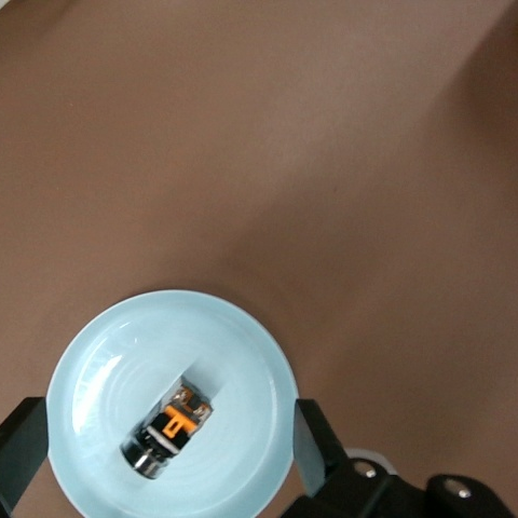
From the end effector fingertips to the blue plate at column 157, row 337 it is 16 centimetres.
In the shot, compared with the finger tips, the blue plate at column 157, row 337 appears higher.
